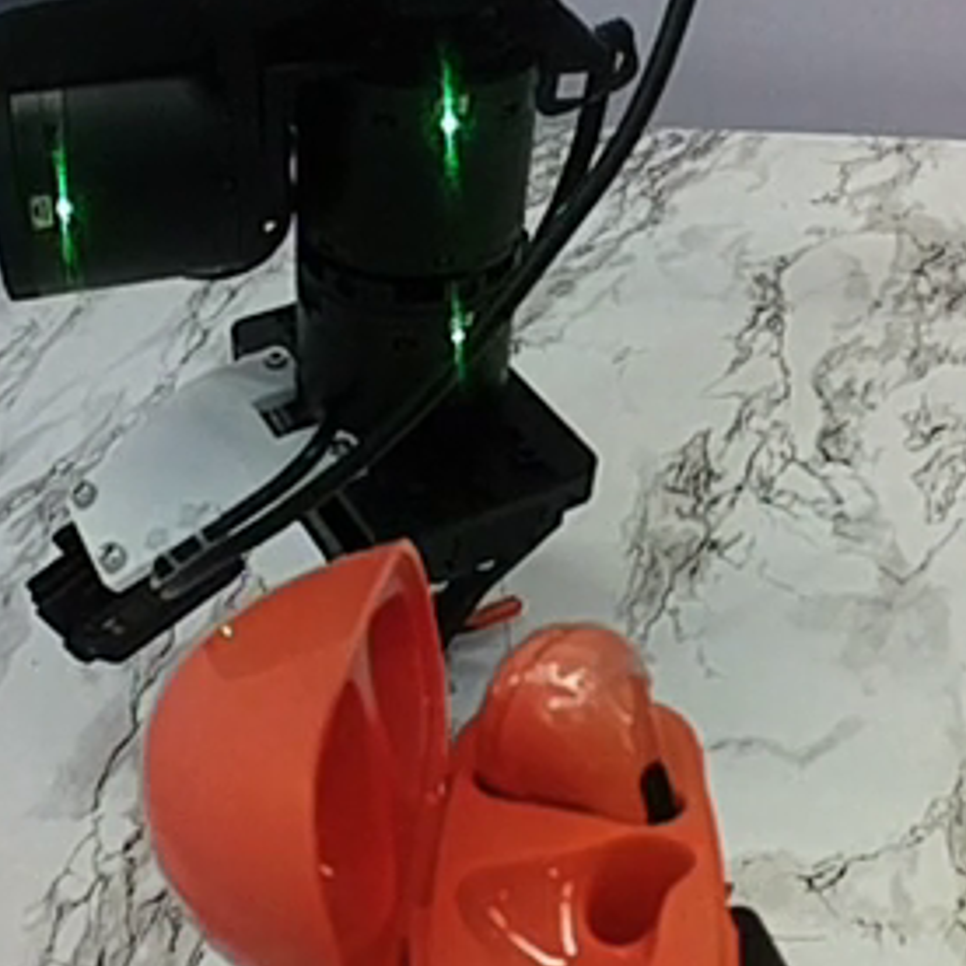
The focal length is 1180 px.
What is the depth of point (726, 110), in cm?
76.7
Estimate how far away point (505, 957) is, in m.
0.07
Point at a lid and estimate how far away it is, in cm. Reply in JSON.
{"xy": [299, 740], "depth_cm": 6.4}
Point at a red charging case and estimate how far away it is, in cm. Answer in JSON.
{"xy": [337, 848], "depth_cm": 6.3}
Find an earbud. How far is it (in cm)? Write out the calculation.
Pixel: (561, 733)
Opposite edges: (474, 726), (656, 726)
Span in pixels = 656 - 474 = 182 px
Physical span ~ 1.3 cm
Distance from the camera = focal length * physical span / span in pixels = 1180 * 1.3 / 182 = 8.4 cm
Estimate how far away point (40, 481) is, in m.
0.49
